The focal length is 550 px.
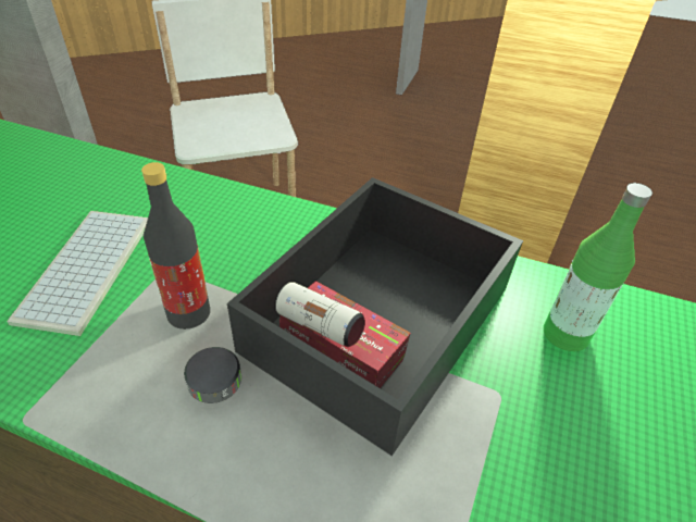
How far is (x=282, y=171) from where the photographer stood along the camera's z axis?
264.0 cm

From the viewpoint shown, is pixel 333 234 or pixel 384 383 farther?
pixel 333 234

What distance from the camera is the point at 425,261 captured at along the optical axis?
3.470 feet

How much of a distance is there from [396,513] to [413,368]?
231 millimetres

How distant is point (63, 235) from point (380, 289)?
642 mm

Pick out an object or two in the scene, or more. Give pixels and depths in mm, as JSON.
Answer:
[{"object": "keyboard", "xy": [81, 274], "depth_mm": 979}, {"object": "bottle", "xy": [596, 275], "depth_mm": 807}, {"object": "can", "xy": [321, 314], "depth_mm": 783}]

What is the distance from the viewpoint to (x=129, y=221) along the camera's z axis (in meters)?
1.086

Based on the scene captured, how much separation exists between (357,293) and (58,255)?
0.571 metres

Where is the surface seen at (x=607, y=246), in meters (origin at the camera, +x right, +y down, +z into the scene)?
(0.362, -0.020, 0.786)

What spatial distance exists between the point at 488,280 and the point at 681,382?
34.5 cm

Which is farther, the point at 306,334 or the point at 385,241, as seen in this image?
the point at 385,241

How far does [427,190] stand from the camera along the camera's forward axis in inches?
101.14

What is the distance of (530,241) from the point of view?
189.3cm

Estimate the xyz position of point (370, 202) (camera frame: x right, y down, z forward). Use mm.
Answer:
(42, -112, 1061)

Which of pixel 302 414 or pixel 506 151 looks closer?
pixel 302 414

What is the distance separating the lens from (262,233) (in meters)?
1.102

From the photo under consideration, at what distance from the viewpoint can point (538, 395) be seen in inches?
33.82

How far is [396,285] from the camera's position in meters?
1.009
